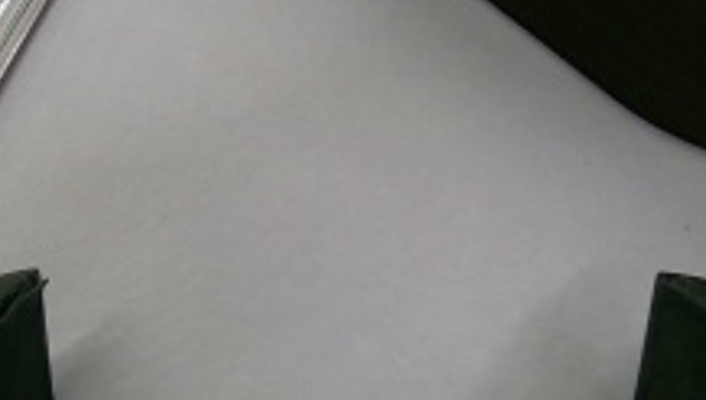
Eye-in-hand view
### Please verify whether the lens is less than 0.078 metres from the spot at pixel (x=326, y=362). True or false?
False.

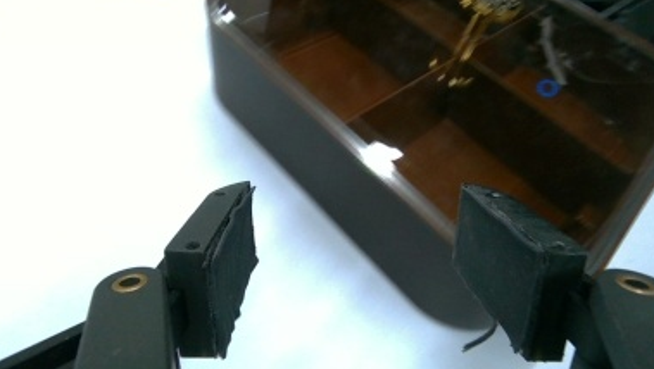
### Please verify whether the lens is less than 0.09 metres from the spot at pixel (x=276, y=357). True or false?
False.

